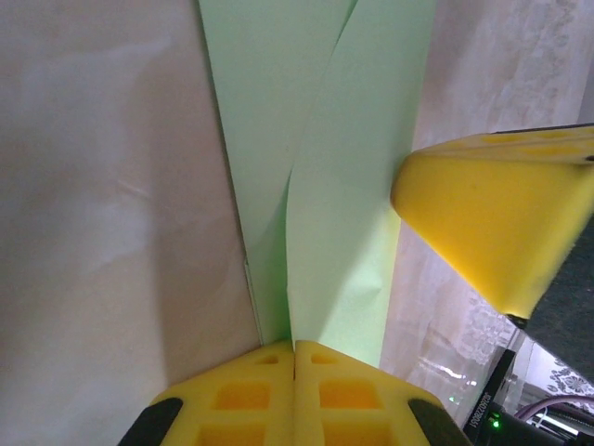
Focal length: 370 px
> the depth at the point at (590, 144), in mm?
Approximately 78 millimetres
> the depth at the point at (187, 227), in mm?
Approximately 65 millimetres
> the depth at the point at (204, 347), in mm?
Approximately 74 millimetres
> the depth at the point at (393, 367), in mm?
Approximately 156 millimetres
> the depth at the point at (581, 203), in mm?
Approximately 64 millimetres
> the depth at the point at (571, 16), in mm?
Approximately 252 millimetres
